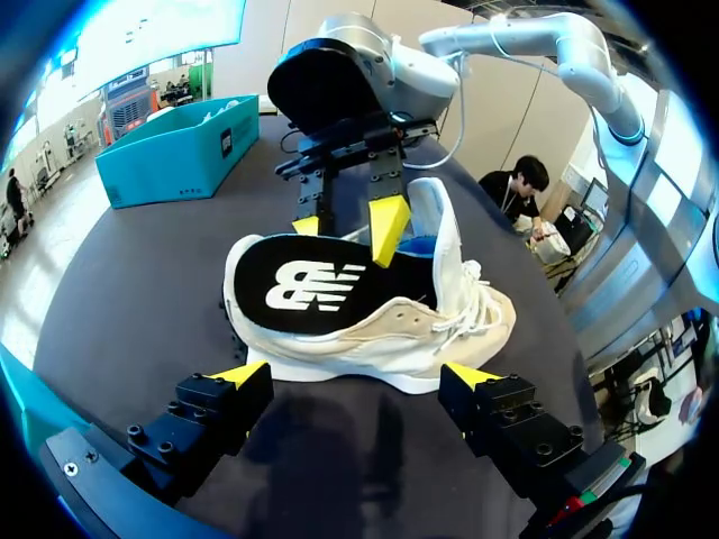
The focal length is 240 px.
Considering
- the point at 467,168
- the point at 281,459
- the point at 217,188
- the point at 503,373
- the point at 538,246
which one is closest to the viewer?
the point at 281,459

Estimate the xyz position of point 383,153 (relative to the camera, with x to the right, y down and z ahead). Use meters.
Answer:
(0.018, -0.085, 0.150)

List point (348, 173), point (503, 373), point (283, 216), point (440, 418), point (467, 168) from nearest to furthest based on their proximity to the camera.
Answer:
point (440, 418), point (503, 373), point (283, 216), point (348, 173), point (467, 168)

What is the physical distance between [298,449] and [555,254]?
243.7cm

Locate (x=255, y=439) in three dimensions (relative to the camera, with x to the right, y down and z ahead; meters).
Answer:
(-0.088, 0.142, 0.154)

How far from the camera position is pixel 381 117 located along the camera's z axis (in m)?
0.14

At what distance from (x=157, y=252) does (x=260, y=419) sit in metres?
0.28

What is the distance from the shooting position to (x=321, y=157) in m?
0.17

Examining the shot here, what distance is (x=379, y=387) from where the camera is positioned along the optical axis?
20.6 centimetres

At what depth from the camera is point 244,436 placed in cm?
7.1

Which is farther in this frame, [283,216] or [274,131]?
[274,131]

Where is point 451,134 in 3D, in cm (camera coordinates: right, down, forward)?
(86.8, -130.3, 180.6)

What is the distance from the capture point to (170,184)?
1.021 feet

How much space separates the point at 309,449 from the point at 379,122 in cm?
26.4

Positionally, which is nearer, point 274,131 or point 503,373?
point 503,373

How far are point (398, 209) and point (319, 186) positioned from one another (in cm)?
6.7

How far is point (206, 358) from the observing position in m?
0.19

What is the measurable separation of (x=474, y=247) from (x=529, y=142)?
2.47m

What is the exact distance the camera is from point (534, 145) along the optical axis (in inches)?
67.65

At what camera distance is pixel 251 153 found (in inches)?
19.49

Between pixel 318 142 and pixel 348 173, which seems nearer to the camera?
pixel 318 142

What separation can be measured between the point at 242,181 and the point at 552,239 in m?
2.45

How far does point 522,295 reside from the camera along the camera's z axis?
32.2 centimetres
